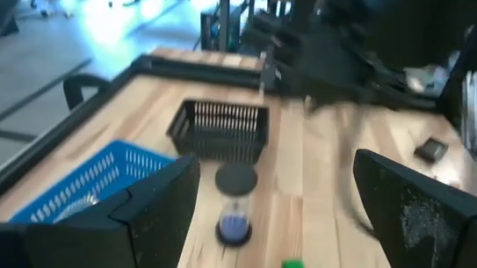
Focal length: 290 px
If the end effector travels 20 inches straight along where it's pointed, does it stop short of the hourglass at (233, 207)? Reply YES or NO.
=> NO.
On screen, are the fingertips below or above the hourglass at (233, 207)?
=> Above.
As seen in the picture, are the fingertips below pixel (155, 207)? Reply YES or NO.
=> NO.
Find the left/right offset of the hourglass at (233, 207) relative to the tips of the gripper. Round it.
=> Left by 4 centimeters.
